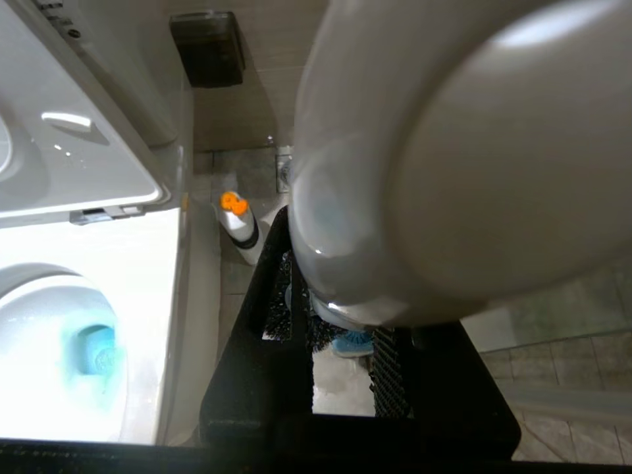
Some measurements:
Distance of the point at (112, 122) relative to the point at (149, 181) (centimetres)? 9.9 centimetres
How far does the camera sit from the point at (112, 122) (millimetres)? 384 millimetres
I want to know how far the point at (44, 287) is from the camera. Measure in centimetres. 56.9 centimetres
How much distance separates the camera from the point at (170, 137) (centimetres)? 51.4 centimetres
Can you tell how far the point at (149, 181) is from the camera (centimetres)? 47.3 centimetres
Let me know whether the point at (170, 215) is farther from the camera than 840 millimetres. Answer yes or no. No
